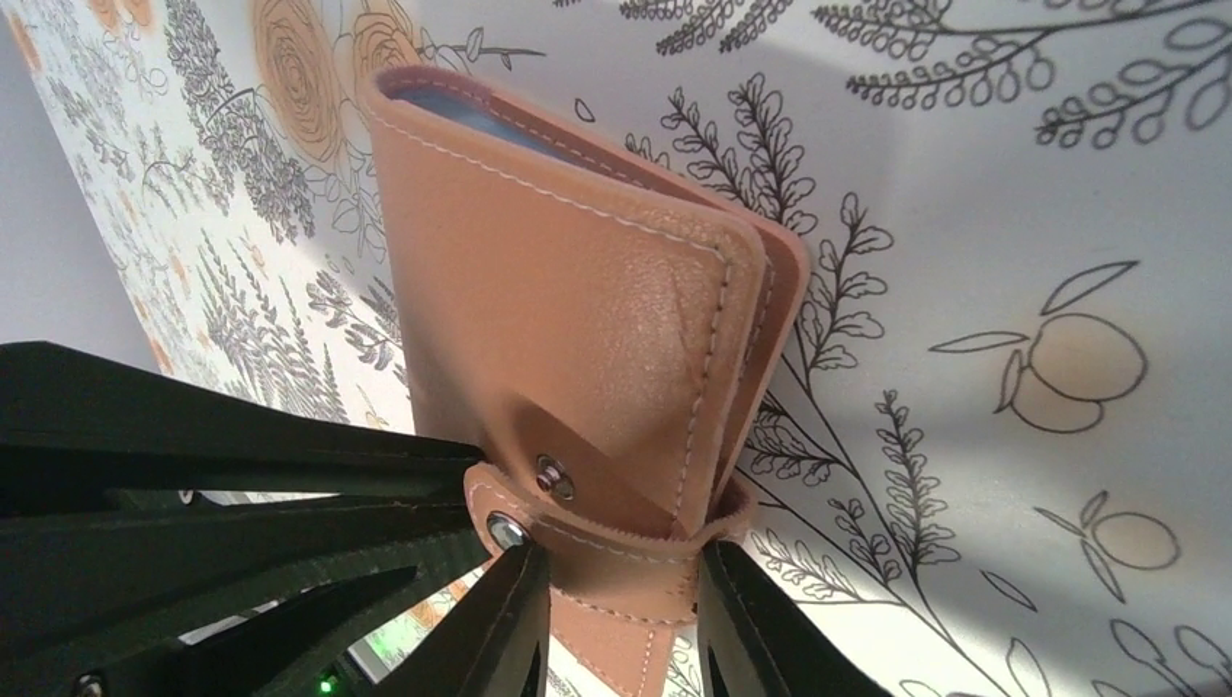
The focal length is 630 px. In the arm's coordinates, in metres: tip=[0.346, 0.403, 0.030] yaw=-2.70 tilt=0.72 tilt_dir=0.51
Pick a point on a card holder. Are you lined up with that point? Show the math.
Card holder: at (600, 289)
Spot straight below the gripper: (631, 575)
Offset right in the image: about -0.002 m
Offset up in the image: about 0.046 m
Image right, in the arm's axes = (cos(yaw), sin(yaw)) = (cos(-2.70), sin(-2.70)) = (-0.904, -0.427)
Image up, in the arm's axes = (-sin(yaw), cos(yaw)) = (0.427, -0.904)
Move = offset right * image right + offset up * image up = -0.002 * (-0.904, -0.427) + 0.046 * (0.427, -0.904) = (0.021, -0.041) m
New position = tip + move = (0.346, 0.403) + (0.021, -0.041) = (0.367, 0.362) m
Length of the move = sqrt(0.021^2 + (-0.041)^2) = 0.046 m
Lined up (within 0.02 m)? 0.046 >= 0.02, so no
